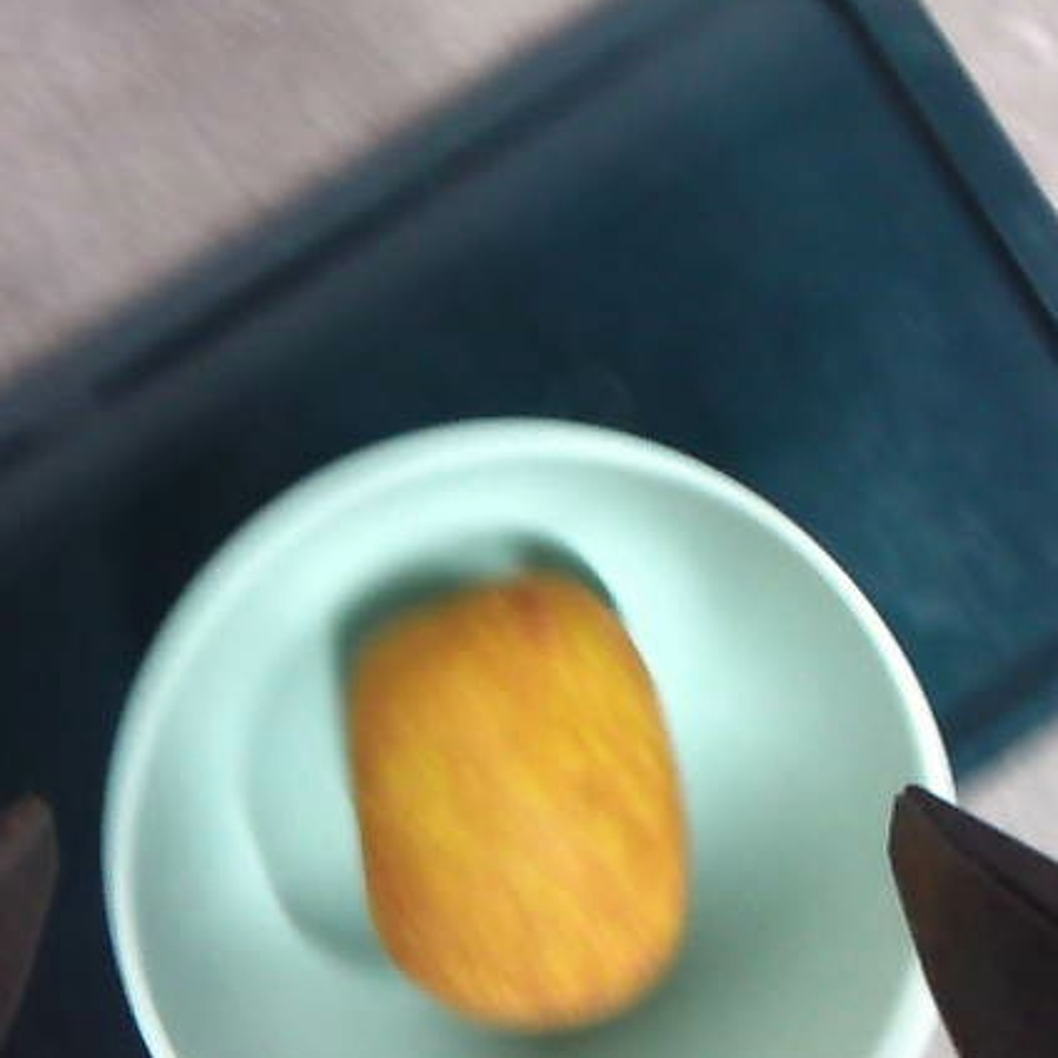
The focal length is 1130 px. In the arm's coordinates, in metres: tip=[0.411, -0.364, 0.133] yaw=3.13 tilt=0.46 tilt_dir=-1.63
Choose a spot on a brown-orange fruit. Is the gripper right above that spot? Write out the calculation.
Brown-orange fruit: at (517, 802)
Where the gripper would land: (476, 775)
Offset right in the image: about 0.007 m
Offset up in the image: about -0.004 m
Image right, in the arm's axes = (cos(yaw), sin(yaw)) = (cos(3.13), sin(3.13)) = (-1.000, 0.012)
Image up, in the arm's axes = (-sin(yaw), cos(yaw)) = (-0.012, -1.000)
Move = offset right * image right + offset up * image up = 0.007 * (-1.000, 0.012) + (-0.004) * (-0.012, -1.000) = (-0.007, 0.004) m
Goal = tip + move = (0.411, -0.364) + (-0.007, 0.004) = (0.404, -0.360) m
Length of the move = sqrt((-0.007)^2 + 0.004^2) = 0.008 m
Lined up (within 0.02 m)? 0.008 < 0.02, so yes
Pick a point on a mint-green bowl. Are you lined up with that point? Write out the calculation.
Mint-green bowl: at (794, 642)
Where the gripper would land: (476, 775)
Offset right in the image: about 0.052 m
Offset up in the image: about 0.022 m
Image right, in the arm's axes = (cos(yaw), sin(yaw)) = (cos(3.13), sin(3.13)) = (-1.000, 0.012)
Image up, in the arm's axes = (-sin(yaw), cos(yaw)) = (-0.012, -1.000)
Move = offset right * image right + offset up * image up = 0.052 * (-1.000, 0.012) + 0.022 * (-0.012, -1.000) = (-0.052, -0.021) m
Goal = tip + move = (0.411, -0.364) + (-0.052, -0.021) = (0.359, -0.385) m
Length of the move = sqrt((-0.052)^2 + (-0.021)^2) = 0.056 m
Lined up (within 0.02 m)? 0.056 >= 0.02, so no
